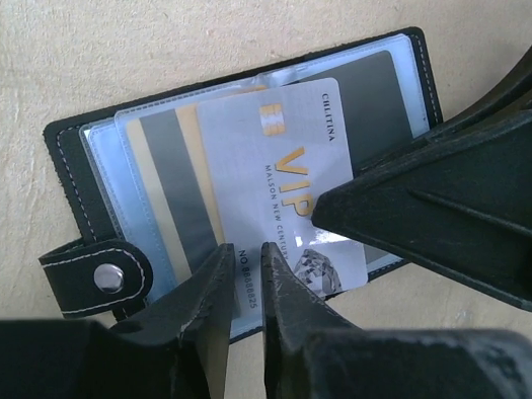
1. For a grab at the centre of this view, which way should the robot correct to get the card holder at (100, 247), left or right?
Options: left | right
left
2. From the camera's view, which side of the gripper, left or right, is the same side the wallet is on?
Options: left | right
right
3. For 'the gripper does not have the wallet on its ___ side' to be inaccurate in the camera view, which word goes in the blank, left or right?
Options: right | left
right
